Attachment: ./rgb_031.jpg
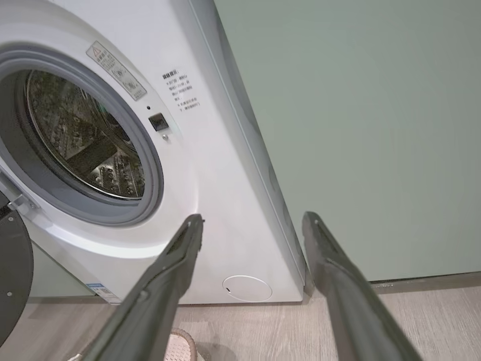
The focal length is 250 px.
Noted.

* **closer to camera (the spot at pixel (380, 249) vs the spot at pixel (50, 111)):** the spot at pixel (380, 249)
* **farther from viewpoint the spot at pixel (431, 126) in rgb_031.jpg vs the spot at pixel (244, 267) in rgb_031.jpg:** the spot at pixel (244, 267) in rgb_031.jpg
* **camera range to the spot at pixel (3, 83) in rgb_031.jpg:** 37 cm
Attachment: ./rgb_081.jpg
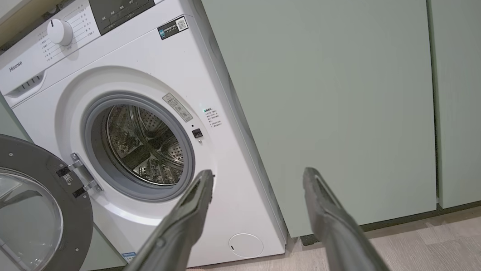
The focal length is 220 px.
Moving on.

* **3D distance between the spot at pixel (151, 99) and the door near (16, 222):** 45 cm
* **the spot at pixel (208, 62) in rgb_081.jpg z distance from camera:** 49 cm
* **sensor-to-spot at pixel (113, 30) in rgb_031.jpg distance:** 27 cm
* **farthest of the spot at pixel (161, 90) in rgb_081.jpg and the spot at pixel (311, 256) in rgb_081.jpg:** the spot at pixel (311, 256) in rgb_081.jpg
